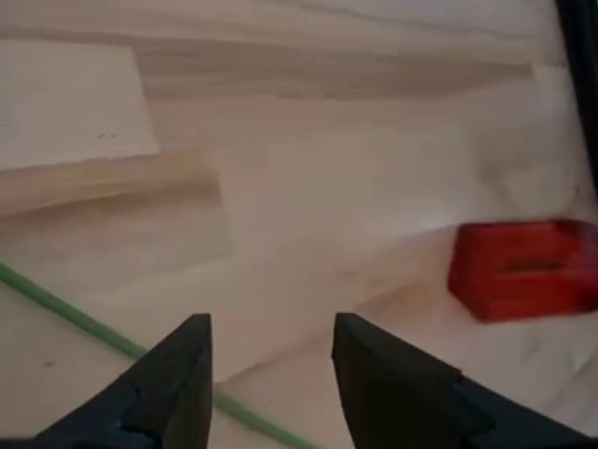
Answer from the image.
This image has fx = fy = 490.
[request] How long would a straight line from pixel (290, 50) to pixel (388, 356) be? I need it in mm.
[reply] 202 millimetres
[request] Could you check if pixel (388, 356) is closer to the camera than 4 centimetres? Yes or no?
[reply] no
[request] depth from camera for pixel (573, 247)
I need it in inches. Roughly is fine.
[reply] 12 inches
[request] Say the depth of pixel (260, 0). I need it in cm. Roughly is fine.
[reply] 24 centimetres
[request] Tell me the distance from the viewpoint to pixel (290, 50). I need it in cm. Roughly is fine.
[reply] 25 centimetres
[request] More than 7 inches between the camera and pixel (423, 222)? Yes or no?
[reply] yes
